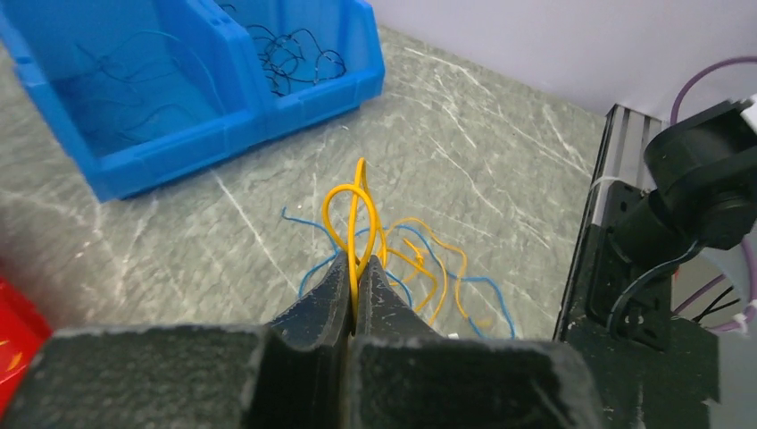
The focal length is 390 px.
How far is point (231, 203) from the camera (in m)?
0.356
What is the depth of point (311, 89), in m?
0.390
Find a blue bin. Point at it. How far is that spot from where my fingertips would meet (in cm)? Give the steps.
Where the fingertips would meet: pixel (361, 262), depth ≈ 14.9 cm
Blue bin: pixel (166, 82), depth ≈ 44.5 cm
Ahead = object depth − fingertip depth = 44.5 − 14.9 = 29.6 cm
Right of the fingertips ≈ -24.0 cm
Down from the fingertips ≈ -17.4 cm
Straight-line distance = √(ahead² + right² + down²) = √(29.6² + (-24.0)² + (-17.4)²) = 41.9 cm
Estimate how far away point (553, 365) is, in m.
0.032
